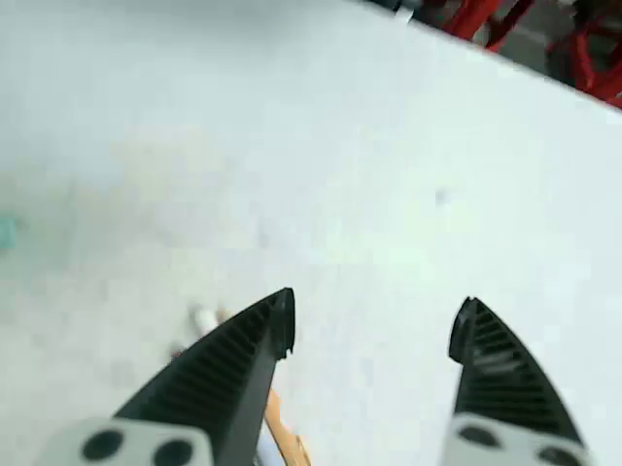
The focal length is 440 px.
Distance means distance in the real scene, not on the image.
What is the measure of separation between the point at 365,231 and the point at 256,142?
0.343ft

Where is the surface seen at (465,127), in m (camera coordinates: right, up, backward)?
(0.124, 0.092, -0.382)

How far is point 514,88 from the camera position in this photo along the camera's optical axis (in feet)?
1.362

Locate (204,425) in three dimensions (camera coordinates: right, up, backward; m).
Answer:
(-0.022, -0.036, -0.081)

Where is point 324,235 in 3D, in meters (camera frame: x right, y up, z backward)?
(0.002, -0.001, -0.309)

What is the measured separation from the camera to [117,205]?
279 mm

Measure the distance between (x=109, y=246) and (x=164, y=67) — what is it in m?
0.146

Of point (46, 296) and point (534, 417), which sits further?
point (46, 296)

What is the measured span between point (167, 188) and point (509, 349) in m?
0.246

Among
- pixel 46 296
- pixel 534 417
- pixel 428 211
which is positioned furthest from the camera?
pixel 428 211

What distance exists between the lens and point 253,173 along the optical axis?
12.33 inches

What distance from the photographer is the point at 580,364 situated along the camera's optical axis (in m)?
0.329

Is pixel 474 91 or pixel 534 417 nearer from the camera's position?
pixel 534 417

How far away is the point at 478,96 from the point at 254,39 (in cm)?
20.5

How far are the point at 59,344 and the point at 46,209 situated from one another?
8.3 cm

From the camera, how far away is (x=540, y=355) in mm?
322

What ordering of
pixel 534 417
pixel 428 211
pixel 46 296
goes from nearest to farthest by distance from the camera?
1. pixel 534 417
2. pixel 46 296
3. pixel 428 211

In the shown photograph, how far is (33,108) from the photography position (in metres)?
0.290

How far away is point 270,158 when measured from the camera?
12.67 inches

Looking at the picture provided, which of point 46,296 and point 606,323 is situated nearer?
point 46,296

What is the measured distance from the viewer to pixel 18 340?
0.778 ft

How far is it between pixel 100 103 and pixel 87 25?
0.074 m

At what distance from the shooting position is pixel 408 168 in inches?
13.78
